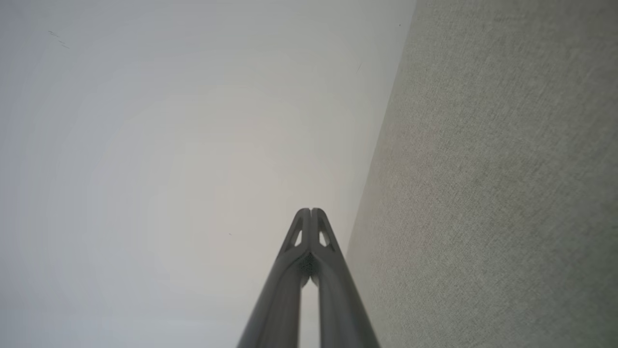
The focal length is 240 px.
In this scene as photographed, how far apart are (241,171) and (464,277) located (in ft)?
1.631

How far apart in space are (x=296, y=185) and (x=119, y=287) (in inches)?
25.72

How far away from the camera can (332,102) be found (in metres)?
0.525

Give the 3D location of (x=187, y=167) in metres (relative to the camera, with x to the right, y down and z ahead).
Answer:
(-0.287, -0.015, 0.563)

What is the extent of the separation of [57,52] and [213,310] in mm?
808

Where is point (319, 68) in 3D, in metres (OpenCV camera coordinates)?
(0.024, -0.220, 0.492)

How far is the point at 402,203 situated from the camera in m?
0.260

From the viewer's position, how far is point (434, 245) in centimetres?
20.0

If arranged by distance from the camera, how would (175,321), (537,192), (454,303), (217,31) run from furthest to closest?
1. (175,321)
2. (217,31)
3. (454,303)
4. (537,192)

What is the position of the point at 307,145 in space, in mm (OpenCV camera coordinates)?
(-2, -68, 557)

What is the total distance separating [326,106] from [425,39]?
0.290 meters

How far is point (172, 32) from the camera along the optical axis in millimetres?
439

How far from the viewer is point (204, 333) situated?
847mm

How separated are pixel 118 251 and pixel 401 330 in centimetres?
75.3

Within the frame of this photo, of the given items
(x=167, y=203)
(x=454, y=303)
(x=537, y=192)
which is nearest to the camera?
(x=537, y=192)

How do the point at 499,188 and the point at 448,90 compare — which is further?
the point at 448,90

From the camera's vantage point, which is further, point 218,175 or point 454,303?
point 218,175

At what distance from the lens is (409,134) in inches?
10.21

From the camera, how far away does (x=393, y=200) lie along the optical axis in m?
0.286

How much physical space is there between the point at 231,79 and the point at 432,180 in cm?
43.7

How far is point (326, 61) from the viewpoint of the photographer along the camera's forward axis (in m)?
0.486

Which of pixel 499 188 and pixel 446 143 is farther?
pixel 446 143

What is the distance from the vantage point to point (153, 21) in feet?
1.394
